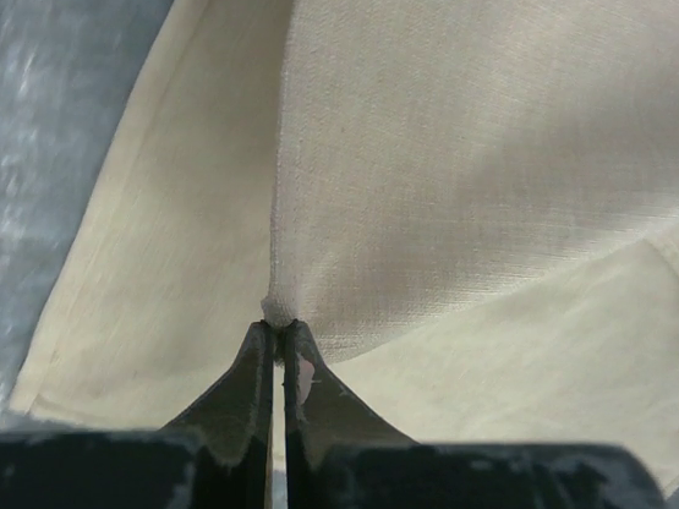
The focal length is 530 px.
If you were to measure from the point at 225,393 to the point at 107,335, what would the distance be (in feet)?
0.500

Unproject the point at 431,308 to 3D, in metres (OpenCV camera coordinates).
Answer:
(0.031, 0.019, 0.187)

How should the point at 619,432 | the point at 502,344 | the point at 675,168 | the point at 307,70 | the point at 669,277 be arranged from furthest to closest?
the point at 619,432, the point at 669,277, the point at 502,344, the point at 675,168, the point at 307,70

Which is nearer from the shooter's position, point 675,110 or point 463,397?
point 675,110

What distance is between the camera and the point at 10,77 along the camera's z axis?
16.5 centimetres

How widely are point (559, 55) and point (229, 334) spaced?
7.08 inches

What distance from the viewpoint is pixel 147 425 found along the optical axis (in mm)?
248

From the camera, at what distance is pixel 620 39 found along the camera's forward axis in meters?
0.226

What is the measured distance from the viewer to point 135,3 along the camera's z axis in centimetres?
16.9

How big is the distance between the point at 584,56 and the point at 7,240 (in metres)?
0.235

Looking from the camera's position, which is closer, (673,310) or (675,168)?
(675,168)

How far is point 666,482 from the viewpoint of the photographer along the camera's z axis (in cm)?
44.5

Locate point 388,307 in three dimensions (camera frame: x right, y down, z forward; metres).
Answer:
(0.015, 0.018, 0.176)

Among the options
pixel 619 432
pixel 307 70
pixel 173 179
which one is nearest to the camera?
pixel 307 70

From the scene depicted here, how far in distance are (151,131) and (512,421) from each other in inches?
10.96

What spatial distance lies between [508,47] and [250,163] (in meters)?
0.107

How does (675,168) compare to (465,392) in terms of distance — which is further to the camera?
(465,392)

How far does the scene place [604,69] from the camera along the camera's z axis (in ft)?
0.737

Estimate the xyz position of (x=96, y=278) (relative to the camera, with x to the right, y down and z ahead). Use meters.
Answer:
(-0.099, 0.010, 0.206)

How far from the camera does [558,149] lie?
217 millimetres

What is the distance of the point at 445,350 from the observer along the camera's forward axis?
29.2cm

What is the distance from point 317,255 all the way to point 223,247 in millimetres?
69

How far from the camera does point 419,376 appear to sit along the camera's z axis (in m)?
0.295
